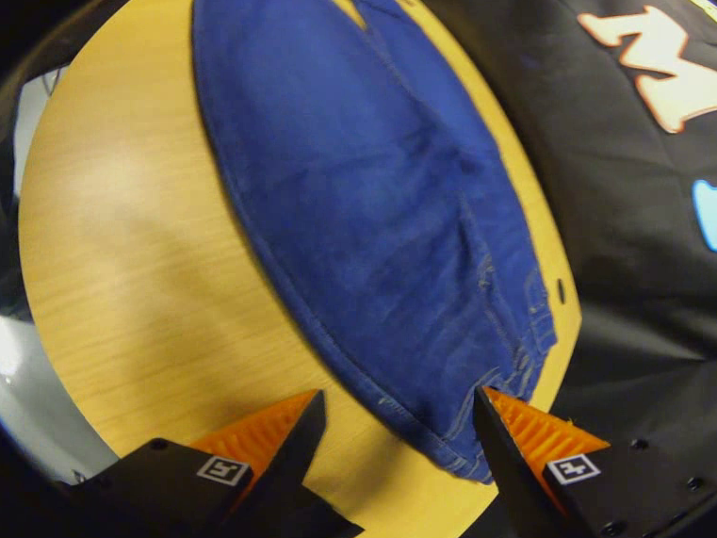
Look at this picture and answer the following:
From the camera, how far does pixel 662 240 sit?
0.369 m

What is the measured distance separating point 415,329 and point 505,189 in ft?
0.878

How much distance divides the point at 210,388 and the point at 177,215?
97mm

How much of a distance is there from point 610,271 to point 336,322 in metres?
0.645

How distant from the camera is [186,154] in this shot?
0.456 feet

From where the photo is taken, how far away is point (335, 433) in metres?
0.155

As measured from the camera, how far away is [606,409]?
1.586 ft

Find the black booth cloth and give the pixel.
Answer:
(694, 323)

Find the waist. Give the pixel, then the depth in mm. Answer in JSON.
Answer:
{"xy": [458, 451], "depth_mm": 187}

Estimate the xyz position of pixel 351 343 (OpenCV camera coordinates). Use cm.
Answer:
(-0.5, 5.0, 17.6)

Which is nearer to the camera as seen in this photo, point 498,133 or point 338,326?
point 338,326

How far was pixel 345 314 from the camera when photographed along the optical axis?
0.589 feet

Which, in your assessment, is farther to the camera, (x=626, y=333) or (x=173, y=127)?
(x=626, y=333)

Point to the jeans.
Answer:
(364, 192)

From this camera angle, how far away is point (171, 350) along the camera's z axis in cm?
11.8

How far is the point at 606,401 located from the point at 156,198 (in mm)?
911

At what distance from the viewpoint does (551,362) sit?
0.371 meters

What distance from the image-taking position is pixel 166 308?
0.401 ft

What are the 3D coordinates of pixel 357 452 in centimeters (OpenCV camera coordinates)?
(-0.5, 13.0, 15.8)

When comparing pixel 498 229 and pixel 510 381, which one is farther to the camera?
pixel 498 229
